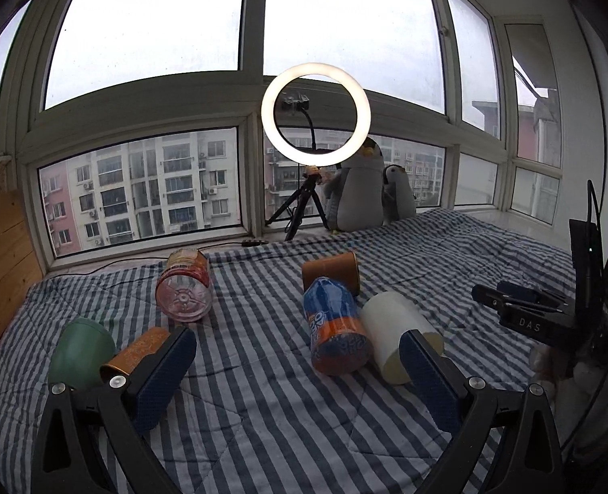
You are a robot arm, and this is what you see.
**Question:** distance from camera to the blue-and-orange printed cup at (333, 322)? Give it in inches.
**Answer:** It's about 9.7 in away.

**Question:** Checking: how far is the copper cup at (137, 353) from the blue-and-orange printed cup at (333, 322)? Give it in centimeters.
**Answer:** The distance is about 20.2 cm.

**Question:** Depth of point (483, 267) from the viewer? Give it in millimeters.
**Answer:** It's about 476 mm away.

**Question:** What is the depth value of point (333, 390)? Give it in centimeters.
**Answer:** Somewhere near 22.6 cm.

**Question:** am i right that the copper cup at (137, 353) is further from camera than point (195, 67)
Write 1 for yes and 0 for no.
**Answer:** 0

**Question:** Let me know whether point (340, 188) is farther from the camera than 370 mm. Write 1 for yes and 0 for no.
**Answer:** 1

